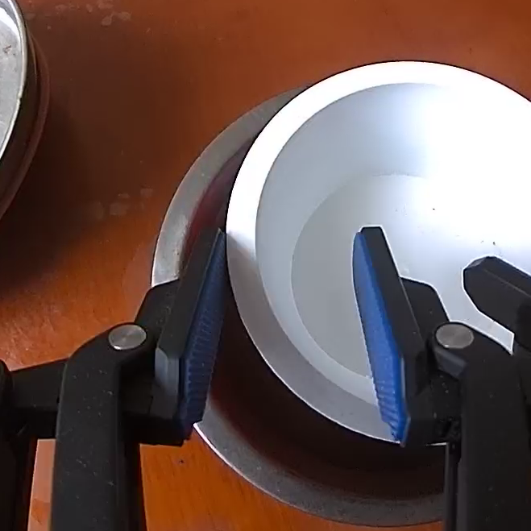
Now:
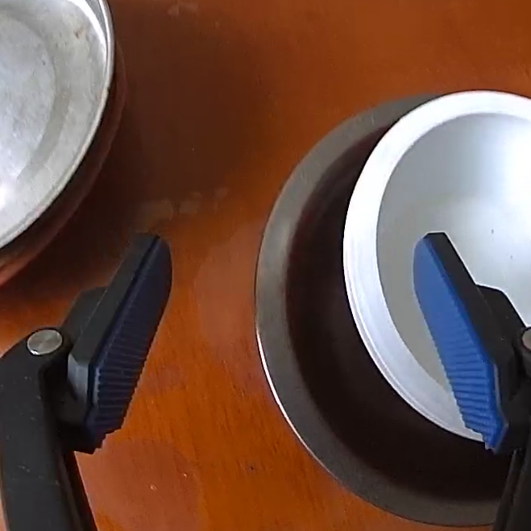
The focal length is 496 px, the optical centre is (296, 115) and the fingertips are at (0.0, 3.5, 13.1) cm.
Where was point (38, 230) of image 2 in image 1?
out of view
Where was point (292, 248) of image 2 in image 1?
[187, 242]
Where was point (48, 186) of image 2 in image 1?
out of view
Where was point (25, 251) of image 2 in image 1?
out of view
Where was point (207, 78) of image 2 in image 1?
[135, 83]
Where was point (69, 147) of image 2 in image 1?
out of view
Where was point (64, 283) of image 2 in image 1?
[4, 285]
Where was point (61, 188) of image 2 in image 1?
out of view
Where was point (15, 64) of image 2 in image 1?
out of view
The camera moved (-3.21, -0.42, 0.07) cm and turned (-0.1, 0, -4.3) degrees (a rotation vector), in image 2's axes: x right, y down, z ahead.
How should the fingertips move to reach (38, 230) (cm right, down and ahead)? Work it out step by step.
In image 1: out of view, so can't triangulate
Estimated depth ≈ 13.2 cm
Right of the camera ≈ -7.8 cm
Down from the camera ≈ 3.5 cm
Offset = (right, down, depth) − fingertips = (-7.8, 3.5, 13.2) − (0.0, 3.5, 13.1) = (-7.8, 0.0, 0.1) cm
Between the fingers? no
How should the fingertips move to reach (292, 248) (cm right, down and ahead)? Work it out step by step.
In image 1: (187, 242)
Lens distortion: small
Without the rotation = (187, 242) rotated by (0.1, 0, 4.3) degrees = (178, 233)
Shift in x = 178 − 292 = -114 px
Pixels from centre = 178 − 296 = -118 px
Depth = (focal length × move right − pixels from centre × move ahead) / shift = (496 × (-3.21) − (-118) × 0.07) / (-114) = (-1592.16 − (-8.26)) / (-114) = -1583.9 / (-114) = 13.9 cm
Right of the camera = (x − centre x) × depth / focal length = (292 − 296) × 13.9 / 496 = -0.1 cm
Down from the camera = (y − centre y) × depth / focal length = (248 − 115) × 13.9 / 496 = 3.7 cm
Offset = (right, down, depth) − fingertips = (-0.1, 3.7, 13.9) − (0.0, 3.5, 13.1) = (-0.1, 0.2, 0.8) cm
Between the fingers? maybe
